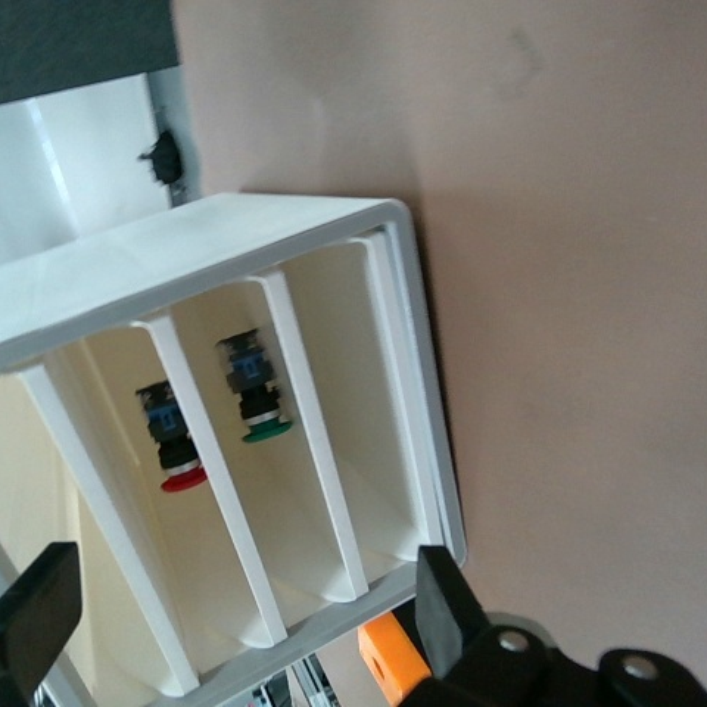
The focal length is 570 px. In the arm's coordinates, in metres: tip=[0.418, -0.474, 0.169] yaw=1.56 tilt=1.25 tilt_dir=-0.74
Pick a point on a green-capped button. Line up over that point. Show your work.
Green-capped button: at (262, 420)
Where the gripper would land: (672, 361)
Offset right in the picture ~ -0.161 m
Offset up in the picture ~ -0.181 m
Picture right, in the arm's axes = (cos(yaw), sin(yaw)) = (cos(1.56), sin(1.56)) = (0.011, 1.000)
Picture up, in the arm's axes = (-sin(yaw), cos(yaw)) = (-1.000, 0.011)
Move = offset right * picture right + offset up * picture up = -0.161 * (0.011, 1.000) + (-0.181) * (-1.000, 0.011) = (0.179, -0.163) m
Goal = tip + move = (0.418, -0.474) + (0.179, -0.163) = (0.597, -0.637) m
Distance to move = sqrt(0.179**2 + (-0.163)**2) = 0.242 m
Lined up before the move (within 0.02 m)? 0.242 >= 0.02, so no
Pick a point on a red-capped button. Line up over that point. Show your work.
Red-capped button: at (180, 467)
Where the gripper would land: (672, 361)
Offset right in the picture ~ -0.157 m
Offset up in the picture ~ -0.190 m
Picture right, in the arm's axes = (cos(yaw), sin(yaw)) = (cos(1.56), sin(1.56)) = (0.011, 1.000)
Picture up, in the arm's axes = (-sin(yaw), cos(yaw)) = (-1.000, 0.011)
Move = offset right * picture right + offset up * picture up = -0.157 * (0.011, 1.000) + (-0.190) * (-1.000, 0.011) = (0.188, -0.159) m
Goal = tip + move = (0.418, -0.474) + (0.188, -0.159) = (0.606, -0.633) m
Distance to move = sqrt(0.188**2 + (-0.159)**2) = 0.246 m
Lined up before the move (within 0.02 m)? 0.246 >= 0.02, so no
